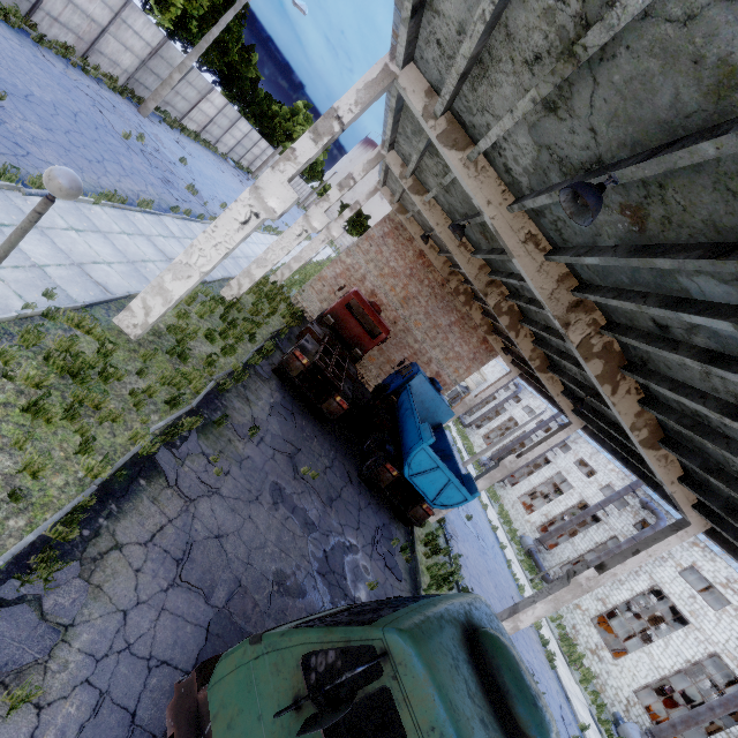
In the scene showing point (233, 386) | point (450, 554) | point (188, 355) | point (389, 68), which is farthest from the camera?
point (450, 554)

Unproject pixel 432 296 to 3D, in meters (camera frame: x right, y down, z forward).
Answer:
(3.74, -4.21, 21.55)

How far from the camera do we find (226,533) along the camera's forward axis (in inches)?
276

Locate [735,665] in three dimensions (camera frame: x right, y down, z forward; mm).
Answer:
(19704, 15981, 19859)

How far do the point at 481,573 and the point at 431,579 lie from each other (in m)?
6.92

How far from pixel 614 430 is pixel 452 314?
11735 millimetres

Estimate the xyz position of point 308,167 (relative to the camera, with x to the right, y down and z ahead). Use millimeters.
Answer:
(-9572, -31816, 58344)

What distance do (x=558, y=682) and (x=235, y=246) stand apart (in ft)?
76.4

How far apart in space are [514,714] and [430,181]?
1236 centimetres

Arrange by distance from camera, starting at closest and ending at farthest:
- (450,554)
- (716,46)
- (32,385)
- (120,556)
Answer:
(716,46) → (120,556) → (32,385) → (450,554)

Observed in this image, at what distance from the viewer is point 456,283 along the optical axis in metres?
20.5

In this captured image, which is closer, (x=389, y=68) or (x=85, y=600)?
(x=85, y=600)

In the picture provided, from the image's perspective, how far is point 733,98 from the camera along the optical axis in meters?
2.87

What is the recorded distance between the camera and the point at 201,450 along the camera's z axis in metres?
7.85

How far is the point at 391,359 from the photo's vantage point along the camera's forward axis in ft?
74.4

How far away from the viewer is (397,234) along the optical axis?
20.5 meters

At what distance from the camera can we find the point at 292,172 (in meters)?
7.25

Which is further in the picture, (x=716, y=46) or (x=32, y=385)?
(x=32, y=385)

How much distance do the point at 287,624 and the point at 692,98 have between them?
622 cm

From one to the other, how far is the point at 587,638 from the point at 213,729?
102ft

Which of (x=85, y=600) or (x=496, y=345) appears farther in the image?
(x=496, y=345)

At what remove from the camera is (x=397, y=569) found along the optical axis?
37.6 ft

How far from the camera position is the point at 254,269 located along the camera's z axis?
536 inches
